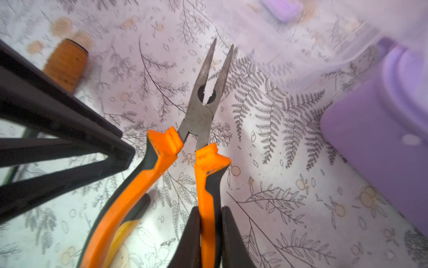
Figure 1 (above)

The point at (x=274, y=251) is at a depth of 0.118 metres.
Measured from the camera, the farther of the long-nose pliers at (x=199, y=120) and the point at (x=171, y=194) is the point at (x=171, y=194).
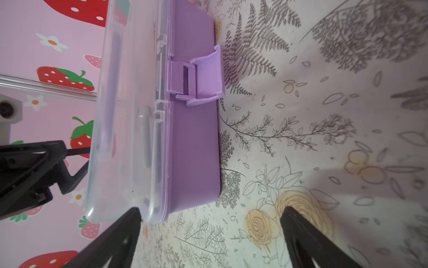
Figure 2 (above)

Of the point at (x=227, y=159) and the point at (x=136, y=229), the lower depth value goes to the point at (x=136, y=229).
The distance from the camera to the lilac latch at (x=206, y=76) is 0.159 metres.
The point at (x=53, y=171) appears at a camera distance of 0.221 metres.
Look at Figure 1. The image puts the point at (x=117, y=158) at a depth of 0.090 metres.
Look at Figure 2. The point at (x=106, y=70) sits 0.141 metres from the camera.
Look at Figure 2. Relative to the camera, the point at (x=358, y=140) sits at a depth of 0.085 metres.
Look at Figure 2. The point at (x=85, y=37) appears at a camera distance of 0.421 metres.
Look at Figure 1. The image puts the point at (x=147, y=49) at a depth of 0.174 metres.
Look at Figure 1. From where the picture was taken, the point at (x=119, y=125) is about 0.153 metres away.
